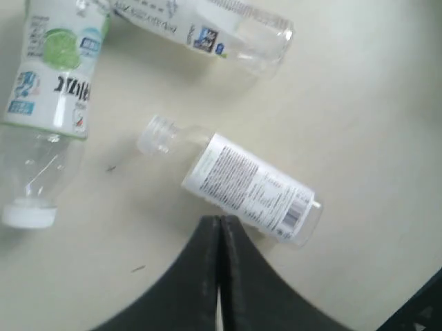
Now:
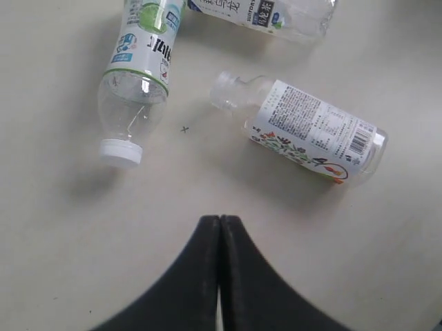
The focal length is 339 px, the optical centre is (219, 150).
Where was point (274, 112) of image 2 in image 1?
[206, 180]
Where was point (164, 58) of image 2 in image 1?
[78, 101]
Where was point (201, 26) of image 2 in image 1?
[132, 35]
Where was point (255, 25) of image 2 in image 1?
[197, 49]
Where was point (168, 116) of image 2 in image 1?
[90, 154]
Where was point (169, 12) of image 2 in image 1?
[84, 39]
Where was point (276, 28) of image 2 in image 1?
[221, 57]
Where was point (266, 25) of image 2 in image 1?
[209, 52]
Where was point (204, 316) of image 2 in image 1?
on the gripper
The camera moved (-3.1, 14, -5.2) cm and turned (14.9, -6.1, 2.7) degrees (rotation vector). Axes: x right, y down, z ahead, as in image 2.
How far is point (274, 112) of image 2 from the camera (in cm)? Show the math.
Same point in image 1: (206, 180)
Lens distortion: small
With the camera's turn undone = (206, 180) rotated by (-14.9, 6.1, -2.7) degrees = (246, 273)
Disparity in y = 273 − 112 = 161 px
Pixels from centre = 273 − 150 = 123 px
Depth = (focal length × move down − pixels from centre × move ahead) / disparity = (339 × 14 − 123 × (-5.2)) / 161 = (4746 − (-639.6)) / 161 = 5385.6 / 161 = 33.5 cm
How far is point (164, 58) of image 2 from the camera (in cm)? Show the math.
Same point in image 1: (78, 101)
Lens distortion: small
With the camera's turn undone = (78, 101) rotated by (-14.9, 6.1, -2.7) degrees = (119, 196)
Disparity in y = 196 − 58 = 138 px
Pixels from centre = 196 − 150 = 46 px
Depth = (focal length × move down − pixels from centre × move ahead) / disparity = (339 × 14 − 46 × (-5.2)) / 138 = (4746 − (-239.2)) / 138 = 4985.2 / 138 = 36.1 cm
